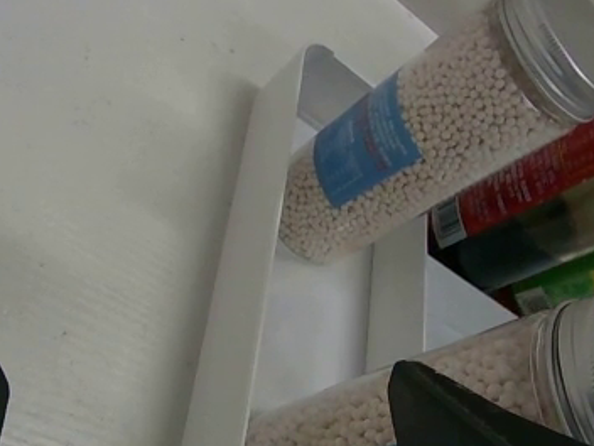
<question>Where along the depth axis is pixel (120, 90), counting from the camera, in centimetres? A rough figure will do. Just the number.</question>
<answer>31</answer>
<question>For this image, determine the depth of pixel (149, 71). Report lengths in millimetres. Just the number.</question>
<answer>326</answer>
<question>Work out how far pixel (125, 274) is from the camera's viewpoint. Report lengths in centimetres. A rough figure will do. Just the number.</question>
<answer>26</answer>
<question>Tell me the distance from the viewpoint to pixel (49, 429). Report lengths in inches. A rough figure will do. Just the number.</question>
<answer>8</answer>
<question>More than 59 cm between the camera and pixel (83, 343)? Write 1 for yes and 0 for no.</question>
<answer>0</answer>
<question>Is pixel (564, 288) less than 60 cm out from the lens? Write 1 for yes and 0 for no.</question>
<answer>1</answer>
